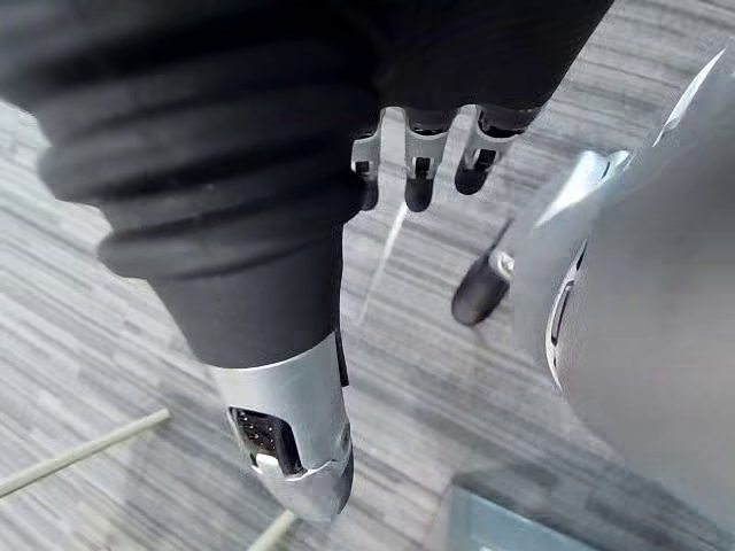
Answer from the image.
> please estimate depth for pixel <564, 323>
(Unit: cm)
Somewhere near 15.6 cm.
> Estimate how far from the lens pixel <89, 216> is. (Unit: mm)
That's 804 mm.
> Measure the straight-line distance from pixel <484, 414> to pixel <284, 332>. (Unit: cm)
59.8 cm
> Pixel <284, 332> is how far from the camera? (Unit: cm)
Its depth is about 6.1 cm.
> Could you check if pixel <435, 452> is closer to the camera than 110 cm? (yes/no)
yes
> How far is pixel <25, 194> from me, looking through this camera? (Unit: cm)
Roughly 86.4 cm.
